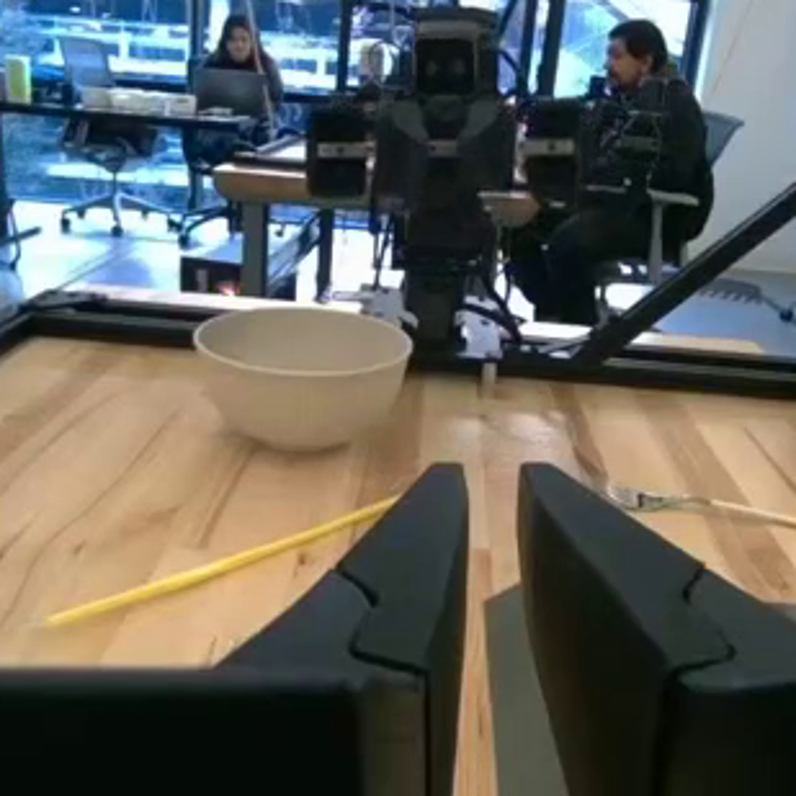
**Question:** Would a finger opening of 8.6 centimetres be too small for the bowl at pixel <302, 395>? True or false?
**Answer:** true

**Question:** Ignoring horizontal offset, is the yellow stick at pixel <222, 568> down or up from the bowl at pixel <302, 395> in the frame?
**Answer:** down

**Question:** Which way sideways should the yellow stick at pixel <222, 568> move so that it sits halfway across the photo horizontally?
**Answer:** right

